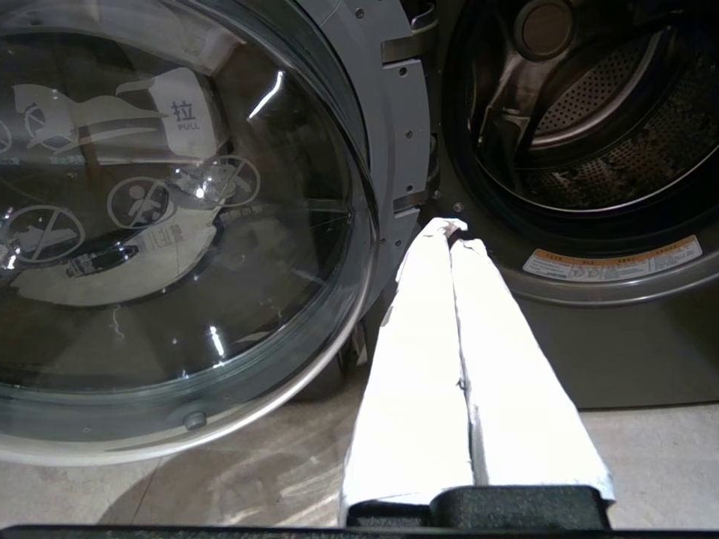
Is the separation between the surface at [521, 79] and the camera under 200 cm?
yes

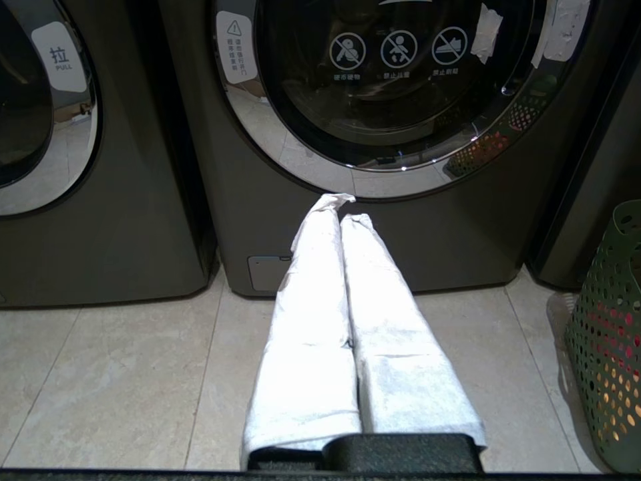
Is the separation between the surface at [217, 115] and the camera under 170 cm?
yes

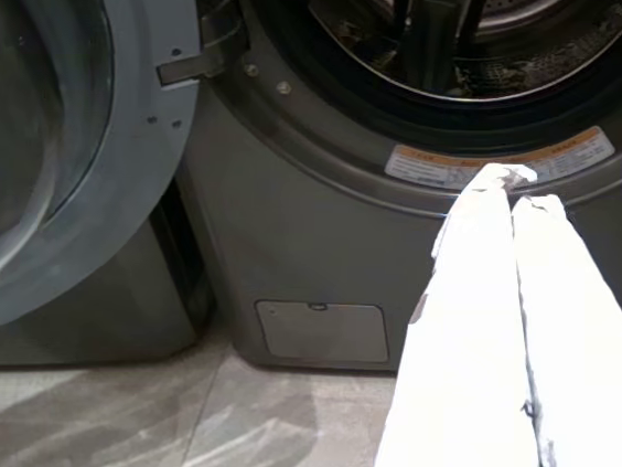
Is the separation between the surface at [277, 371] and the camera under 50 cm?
no

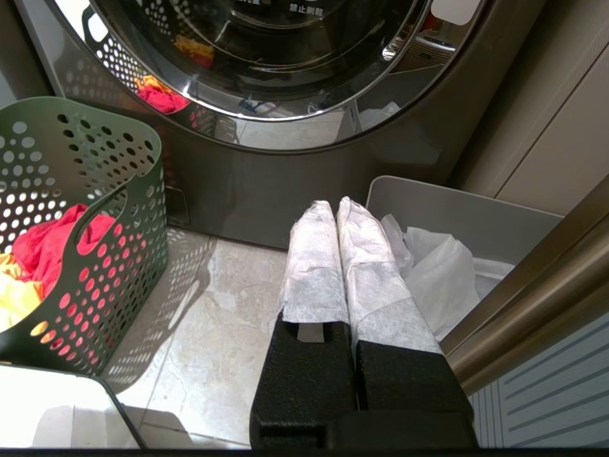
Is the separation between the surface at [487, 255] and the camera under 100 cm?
yes

